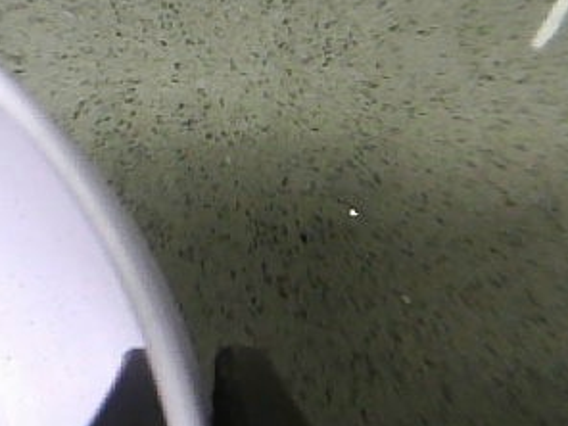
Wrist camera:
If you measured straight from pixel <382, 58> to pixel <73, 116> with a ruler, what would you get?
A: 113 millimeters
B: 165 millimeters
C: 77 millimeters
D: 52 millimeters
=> A
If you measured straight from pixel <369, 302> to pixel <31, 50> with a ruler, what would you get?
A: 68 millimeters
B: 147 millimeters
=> B
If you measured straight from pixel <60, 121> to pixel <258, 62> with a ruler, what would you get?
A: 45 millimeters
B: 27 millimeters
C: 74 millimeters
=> C
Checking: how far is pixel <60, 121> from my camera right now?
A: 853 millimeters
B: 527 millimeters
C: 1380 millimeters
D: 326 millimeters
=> D
